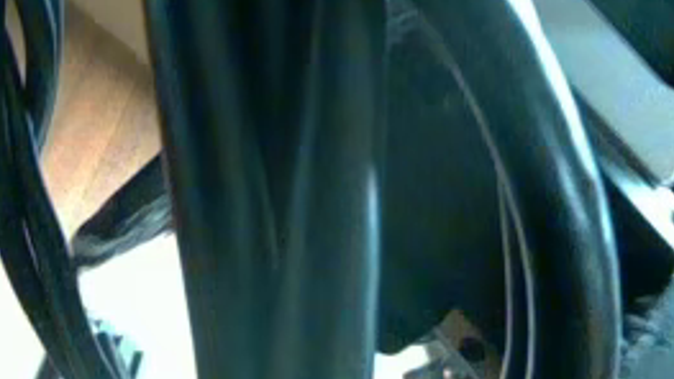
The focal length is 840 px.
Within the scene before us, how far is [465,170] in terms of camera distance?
6.91 inches

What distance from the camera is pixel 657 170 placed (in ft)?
0.532

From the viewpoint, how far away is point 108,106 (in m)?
0.789

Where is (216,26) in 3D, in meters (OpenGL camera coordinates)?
(-0.011, 0.014, -0.072)

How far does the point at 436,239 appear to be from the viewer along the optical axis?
0.599 feet

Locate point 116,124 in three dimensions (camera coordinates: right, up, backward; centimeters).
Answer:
(-20.9, 6.3, -78.1)

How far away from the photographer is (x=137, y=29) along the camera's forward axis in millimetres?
861

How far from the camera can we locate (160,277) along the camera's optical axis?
2.311 feet

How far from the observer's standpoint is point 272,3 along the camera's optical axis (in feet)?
0.239

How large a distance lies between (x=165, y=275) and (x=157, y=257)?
0.68 inches

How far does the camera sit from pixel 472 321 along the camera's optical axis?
18.6 cm

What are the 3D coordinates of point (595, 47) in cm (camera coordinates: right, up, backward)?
(4.9, 2.7, -15.9)

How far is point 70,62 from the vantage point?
783 millimetres
